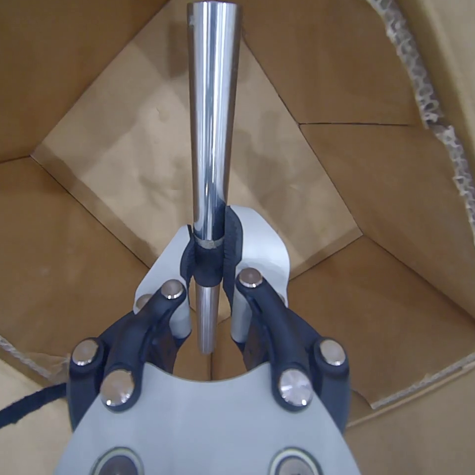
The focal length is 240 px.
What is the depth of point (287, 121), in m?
0.217
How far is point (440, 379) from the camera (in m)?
0.138
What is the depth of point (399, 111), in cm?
9.5
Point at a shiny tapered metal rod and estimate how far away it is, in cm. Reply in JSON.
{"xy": [210, 140], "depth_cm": 9.2}
